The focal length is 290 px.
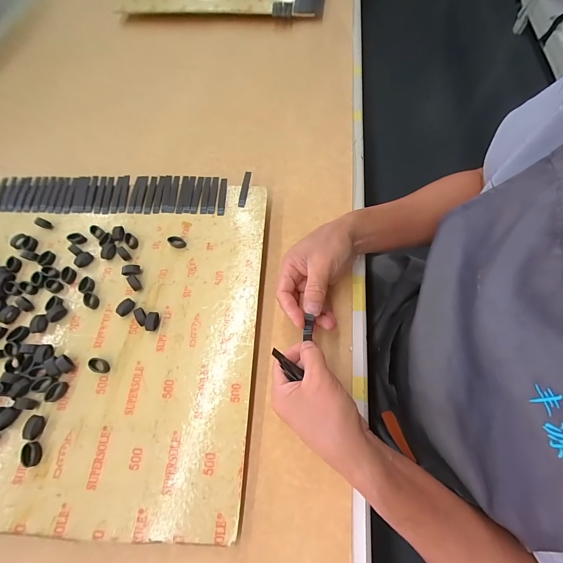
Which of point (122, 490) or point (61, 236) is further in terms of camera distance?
point (61, 236)

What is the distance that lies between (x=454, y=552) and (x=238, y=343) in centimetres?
24.9

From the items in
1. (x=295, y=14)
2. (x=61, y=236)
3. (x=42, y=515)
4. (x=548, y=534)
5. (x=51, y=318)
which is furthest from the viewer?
(x=295, y=14)

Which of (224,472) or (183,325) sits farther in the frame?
(183,325)

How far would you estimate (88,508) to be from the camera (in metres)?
0.27

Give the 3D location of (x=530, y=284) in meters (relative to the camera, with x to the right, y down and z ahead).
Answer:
(0.172, 0.002, 0.198)

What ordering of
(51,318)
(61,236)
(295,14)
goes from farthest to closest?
(295,14) > (61,236) > (51,318)

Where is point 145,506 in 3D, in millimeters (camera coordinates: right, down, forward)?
(-126, 208, 265)

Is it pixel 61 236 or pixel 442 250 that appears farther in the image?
pixel 61 236

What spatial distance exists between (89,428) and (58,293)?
16.7 centimetres

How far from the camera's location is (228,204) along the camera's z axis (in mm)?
394

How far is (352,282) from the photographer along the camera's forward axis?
366mm

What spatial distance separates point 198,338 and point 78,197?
28.1 cm

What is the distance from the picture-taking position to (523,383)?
0.19 meters

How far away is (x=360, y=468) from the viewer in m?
0.22

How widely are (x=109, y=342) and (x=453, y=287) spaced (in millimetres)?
376

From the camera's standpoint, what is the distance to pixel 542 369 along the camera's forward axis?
179mm

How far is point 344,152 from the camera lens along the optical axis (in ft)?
1.49

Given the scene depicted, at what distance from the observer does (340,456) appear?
8.92 inches

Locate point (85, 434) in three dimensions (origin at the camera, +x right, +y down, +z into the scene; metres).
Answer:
(-0.199, 0.156, 0.290)

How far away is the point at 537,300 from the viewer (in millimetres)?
190

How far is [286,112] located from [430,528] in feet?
1.88

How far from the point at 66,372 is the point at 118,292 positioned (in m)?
0.10
